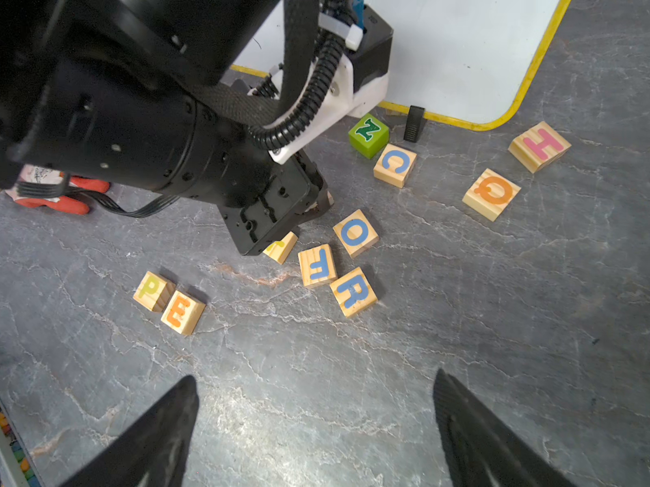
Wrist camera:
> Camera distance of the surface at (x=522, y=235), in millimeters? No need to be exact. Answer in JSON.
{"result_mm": 227}
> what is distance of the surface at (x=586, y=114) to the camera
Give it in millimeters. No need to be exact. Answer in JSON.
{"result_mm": 245}
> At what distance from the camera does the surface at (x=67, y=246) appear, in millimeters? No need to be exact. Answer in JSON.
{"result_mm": 334}
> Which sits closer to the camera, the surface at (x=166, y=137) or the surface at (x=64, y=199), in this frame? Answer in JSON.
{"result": "surface at (x=166, y=137)"}
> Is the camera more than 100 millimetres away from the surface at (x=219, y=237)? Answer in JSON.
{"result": true}
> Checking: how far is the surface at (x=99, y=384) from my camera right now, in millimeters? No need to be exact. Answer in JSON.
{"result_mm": 268}
